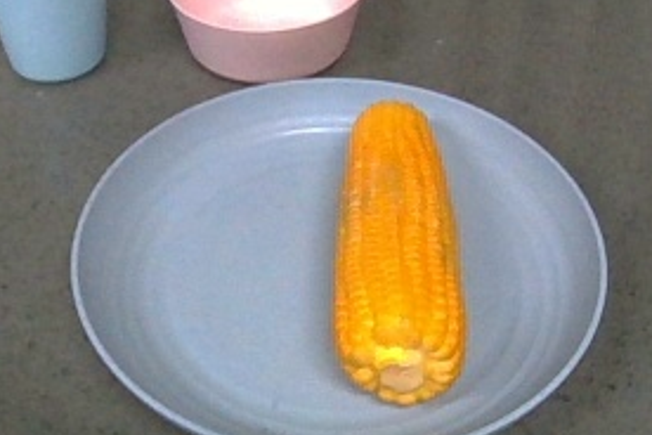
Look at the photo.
Is the 2.7 inches finger gap too small to fit the corn? Answer yes or no.
Answer: No
The plate at (x=204, y=261) stays put; if you carried the corn there, would you move it right or left across the image?
Answer: left
